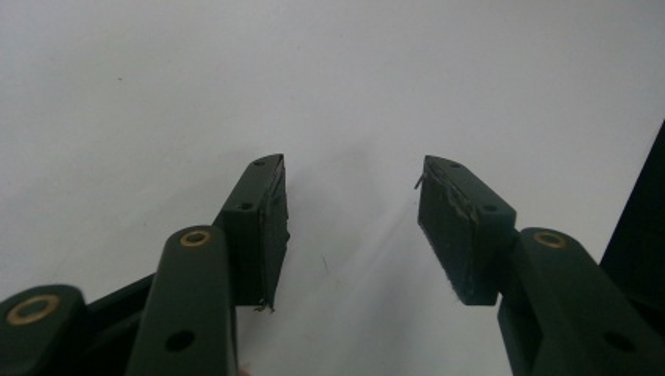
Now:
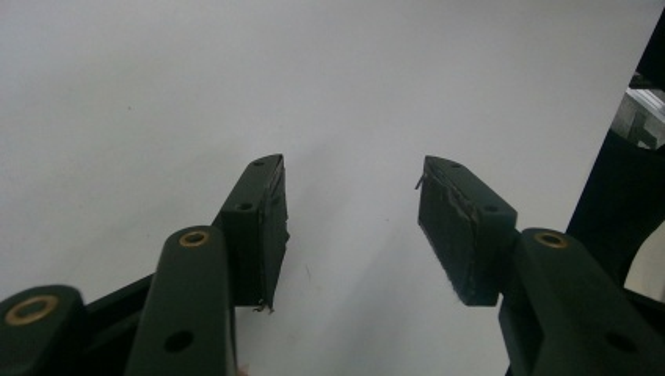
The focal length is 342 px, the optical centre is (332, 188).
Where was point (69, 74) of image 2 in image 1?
[52, 43]
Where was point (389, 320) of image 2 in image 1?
[417, 319]
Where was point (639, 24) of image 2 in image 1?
out of view
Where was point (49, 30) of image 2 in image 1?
out of view
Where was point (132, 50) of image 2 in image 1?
[123, 15]
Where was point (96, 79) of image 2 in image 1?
[83, 48]
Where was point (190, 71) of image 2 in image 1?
[189, 37]
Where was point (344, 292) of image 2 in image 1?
[366, 288]
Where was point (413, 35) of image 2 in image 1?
out of view
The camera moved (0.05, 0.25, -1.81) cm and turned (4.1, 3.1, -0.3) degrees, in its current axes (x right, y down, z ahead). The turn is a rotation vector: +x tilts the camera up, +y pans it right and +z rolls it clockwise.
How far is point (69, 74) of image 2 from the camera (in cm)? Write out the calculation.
In image 1: (52, 43)
Lens distortion: small
Corrected for the turn = (52, 43) rotated by (-4.1, -3.1, 0.3) degrees = (29, 64)
Shift in x = 29 - 69 = -40 px
Pixels from centre = 29 - 332 = -303 px
Depth = (focal length · move right - pixels from centre · move ahead) / shift = (342 · 0.05 - (-303) · (-1.81)) / (-40) = (17.1 - 548.43) / (-40) = -531.33 / (-40) = 13.3 cm
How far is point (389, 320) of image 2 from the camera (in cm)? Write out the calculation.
In image 1: (417, 319)
Lens distortion: small
Corrected for the turn = (417, 319) rotated by (-4.1, -3.1, 0.3) degrees = (399, 347)
Shift in y = 347 - 320 = 27 px
Pixels from centre = 347 - 188 = 159 px
Depth = (focal length · move down - pixels from centre · move ahead) / shift = (342 · 0.25 - 159 · (-1.81)) / 27 = (85.5 - (-287.79)) / 27 = 373.29 / 27 = 13.8 cm
